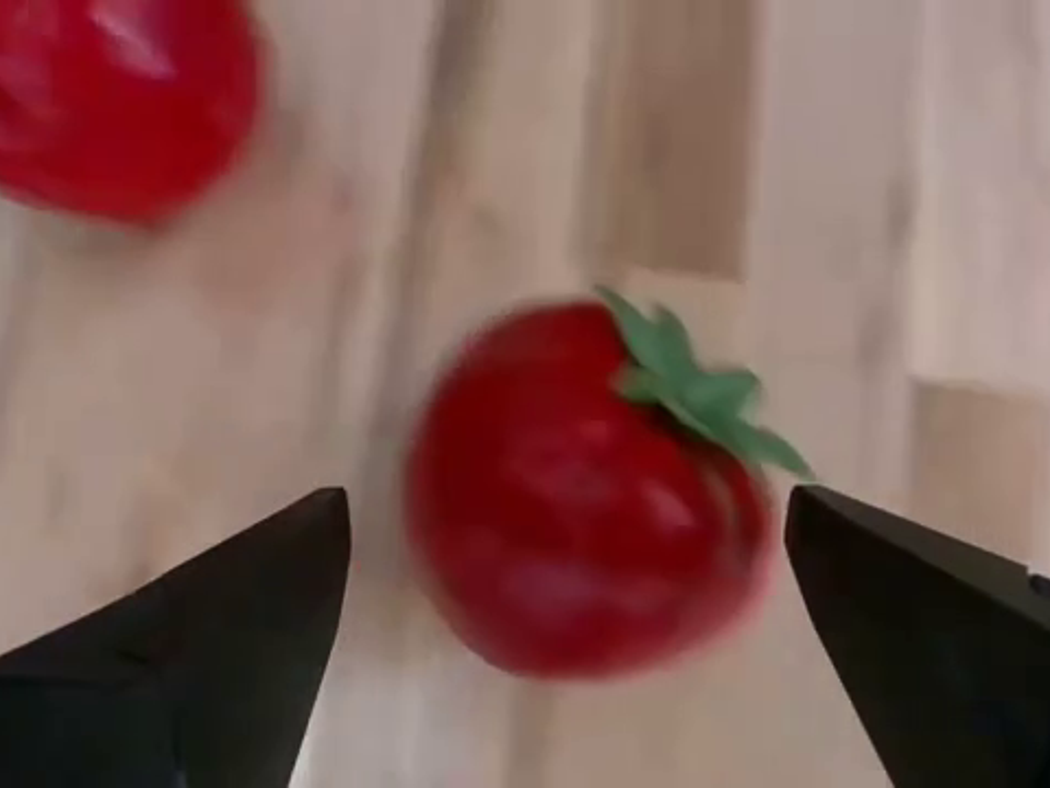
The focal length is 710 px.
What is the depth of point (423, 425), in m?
0.129
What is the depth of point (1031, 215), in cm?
18.7
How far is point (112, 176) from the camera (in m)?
0.139
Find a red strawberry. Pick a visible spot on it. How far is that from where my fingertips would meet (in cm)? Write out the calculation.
Where the fingertips would meet: at (584, 517), depth ≈ 10.9 cm
Red strawberry: at (585, 519), depth ≈ 10.8 cm
Forward = object depth − fingertip depth = 10.8 − 10.9 = -0.1 cm
Right of the fingertips ≈ 0.0 cm
Down from the fingertips ≈ 0.0 cm
Straight-line distance = √(forward² + right² + down²) = √((-0.1)² + 0.0² + 0.0²) = 0.1 cm
